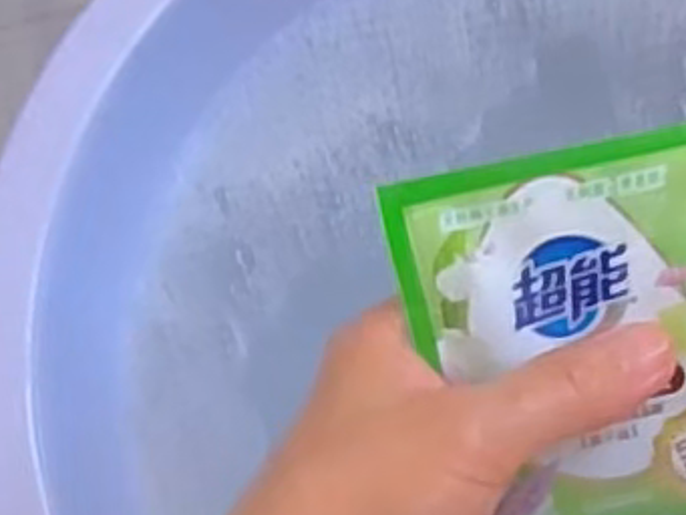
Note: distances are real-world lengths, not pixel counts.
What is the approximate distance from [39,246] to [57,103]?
5.5 cm

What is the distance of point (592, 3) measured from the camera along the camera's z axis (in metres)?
0.488

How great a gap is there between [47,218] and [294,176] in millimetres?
102

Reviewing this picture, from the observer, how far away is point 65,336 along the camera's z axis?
0.410 meters

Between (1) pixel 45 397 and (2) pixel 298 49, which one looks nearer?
(1) pixel 45 397

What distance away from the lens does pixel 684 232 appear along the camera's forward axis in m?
0.250

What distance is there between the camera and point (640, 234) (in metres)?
0.252

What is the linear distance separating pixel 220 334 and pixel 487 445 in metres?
0.232

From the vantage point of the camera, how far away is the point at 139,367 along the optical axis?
449mm

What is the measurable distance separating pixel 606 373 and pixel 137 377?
0.244 m

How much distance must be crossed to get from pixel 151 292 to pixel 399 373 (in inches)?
8.60

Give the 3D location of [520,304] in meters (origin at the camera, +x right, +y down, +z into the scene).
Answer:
(0.039, 0.011, 0.259)

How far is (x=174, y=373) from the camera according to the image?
44.9cm

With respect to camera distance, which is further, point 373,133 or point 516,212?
point 373,133

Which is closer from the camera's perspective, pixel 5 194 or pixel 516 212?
pixel 516 212

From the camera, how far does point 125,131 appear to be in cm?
44.5

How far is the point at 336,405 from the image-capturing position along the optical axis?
24.9 centimetres

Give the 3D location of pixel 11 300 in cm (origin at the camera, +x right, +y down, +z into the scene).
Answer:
(-11.0, 1.5, 40.4)

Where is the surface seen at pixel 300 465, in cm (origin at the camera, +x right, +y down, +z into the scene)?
(-0.8, 4.2, 23.7)

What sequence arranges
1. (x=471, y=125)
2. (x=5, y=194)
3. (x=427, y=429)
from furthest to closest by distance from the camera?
(x=471, y=125), (x=5, y=194), (x=427, y=429)

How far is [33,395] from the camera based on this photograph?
0.394 meters

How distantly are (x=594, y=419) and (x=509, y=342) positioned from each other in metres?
0.028

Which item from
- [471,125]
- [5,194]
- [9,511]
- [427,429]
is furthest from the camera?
[471,125]
